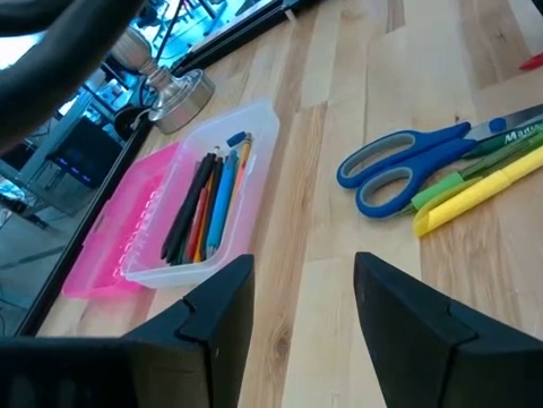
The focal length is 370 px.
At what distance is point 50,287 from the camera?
0.498 meters

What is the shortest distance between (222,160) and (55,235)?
3324 millimetres

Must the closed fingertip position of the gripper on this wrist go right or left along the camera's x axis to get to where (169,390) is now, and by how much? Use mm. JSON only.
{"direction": "left", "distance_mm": 22}

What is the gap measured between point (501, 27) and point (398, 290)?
331 millimetres

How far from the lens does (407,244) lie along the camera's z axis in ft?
0.783

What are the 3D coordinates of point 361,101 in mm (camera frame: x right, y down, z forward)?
(89, -101, 363)

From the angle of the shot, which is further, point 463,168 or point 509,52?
point 509,52

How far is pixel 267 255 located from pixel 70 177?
351.8 cm

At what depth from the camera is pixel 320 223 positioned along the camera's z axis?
0.295 meters

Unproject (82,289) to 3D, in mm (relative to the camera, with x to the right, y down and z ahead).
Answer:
(-226, 102, 434)

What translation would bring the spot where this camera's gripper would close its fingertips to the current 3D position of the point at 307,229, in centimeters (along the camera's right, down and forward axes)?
(1.9, 0.1, 19.1)

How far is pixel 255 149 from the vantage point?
1.162 ft

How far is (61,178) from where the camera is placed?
10.767 ft

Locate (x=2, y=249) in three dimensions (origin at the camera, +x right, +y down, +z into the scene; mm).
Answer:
(-2532, 432, 3422)

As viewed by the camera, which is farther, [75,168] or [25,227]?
[25,227]

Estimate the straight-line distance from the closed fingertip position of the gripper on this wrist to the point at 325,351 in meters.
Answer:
0.140

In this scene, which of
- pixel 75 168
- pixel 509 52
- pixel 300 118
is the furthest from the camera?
pixel 75 168

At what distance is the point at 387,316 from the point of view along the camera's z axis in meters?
0.081

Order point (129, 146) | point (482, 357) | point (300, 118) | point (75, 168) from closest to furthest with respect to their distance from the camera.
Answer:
point (482, 357)
point (300, 118)
point (129, 146)
point (75, 168)

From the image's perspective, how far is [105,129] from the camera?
322.6 centimetres

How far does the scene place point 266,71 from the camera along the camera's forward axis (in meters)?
0.546

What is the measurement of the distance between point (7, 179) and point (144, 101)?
322.1 centimetres

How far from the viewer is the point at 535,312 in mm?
175

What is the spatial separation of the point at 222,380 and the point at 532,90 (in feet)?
0.951

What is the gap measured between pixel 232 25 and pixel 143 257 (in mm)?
539

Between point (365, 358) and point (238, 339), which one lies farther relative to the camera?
point (365, 358)

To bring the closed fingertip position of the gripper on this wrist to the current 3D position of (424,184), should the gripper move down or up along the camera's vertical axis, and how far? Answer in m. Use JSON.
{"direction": "up", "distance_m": 0.034}
